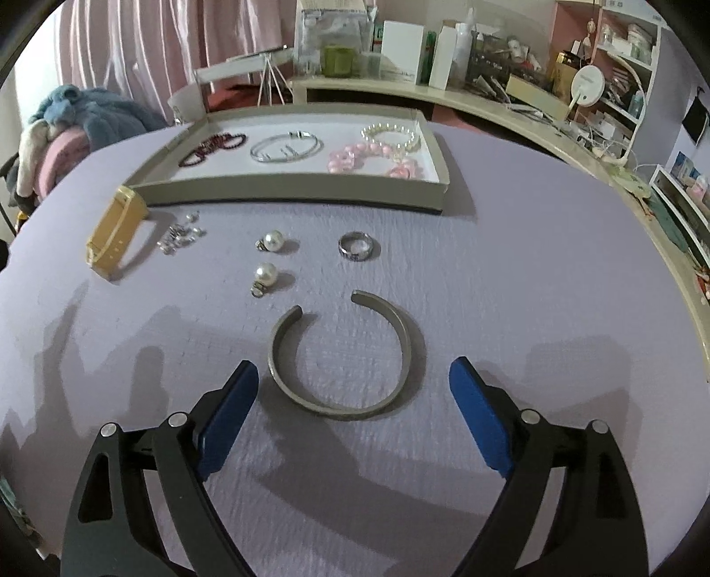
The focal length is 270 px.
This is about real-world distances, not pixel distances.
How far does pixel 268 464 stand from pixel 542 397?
5.58 inches

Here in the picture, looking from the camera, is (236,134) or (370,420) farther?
(236,134)

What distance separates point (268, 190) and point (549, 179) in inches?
13.13

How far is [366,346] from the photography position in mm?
132

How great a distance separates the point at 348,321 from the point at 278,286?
46mm

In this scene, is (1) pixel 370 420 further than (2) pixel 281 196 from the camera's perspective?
No

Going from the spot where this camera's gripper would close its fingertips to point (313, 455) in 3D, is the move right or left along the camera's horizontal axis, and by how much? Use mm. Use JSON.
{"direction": "left", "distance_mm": 18}

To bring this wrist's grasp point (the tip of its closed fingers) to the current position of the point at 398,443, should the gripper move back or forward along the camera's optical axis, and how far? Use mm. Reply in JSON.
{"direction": "back", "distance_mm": 25}

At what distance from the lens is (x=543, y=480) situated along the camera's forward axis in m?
0.042

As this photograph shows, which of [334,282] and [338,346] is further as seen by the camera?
[334,282]

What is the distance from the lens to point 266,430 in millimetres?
105

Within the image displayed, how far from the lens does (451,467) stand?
0.097 metres

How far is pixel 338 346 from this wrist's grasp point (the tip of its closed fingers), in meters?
0.012

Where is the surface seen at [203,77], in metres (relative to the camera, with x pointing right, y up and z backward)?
(-0.387, 0.542, -0.461)

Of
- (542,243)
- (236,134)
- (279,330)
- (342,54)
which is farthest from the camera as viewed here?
(342,54)

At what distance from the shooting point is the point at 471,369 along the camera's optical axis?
9.8 cm

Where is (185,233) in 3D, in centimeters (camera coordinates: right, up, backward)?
(-12.9, 4.2, -17.7)

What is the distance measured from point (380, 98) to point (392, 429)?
76.7 cm

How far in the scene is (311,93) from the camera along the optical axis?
55.8cm

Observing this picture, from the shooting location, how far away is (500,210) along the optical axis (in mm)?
209

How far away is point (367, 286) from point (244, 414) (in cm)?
9.4

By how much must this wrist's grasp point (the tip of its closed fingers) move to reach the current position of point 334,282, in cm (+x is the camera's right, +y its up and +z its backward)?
(-1.2, 4.0, -2.6)

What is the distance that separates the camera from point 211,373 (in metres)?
0.119

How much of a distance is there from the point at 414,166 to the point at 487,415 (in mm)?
225

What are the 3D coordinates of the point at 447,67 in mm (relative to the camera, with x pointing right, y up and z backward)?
(252, 597, -526)

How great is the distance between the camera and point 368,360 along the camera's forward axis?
128 millimetres

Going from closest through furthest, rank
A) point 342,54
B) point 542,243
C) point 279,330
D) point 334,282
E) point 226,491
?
point 226,491
point 279,330
point 334,282
point 542,243
point 342,54
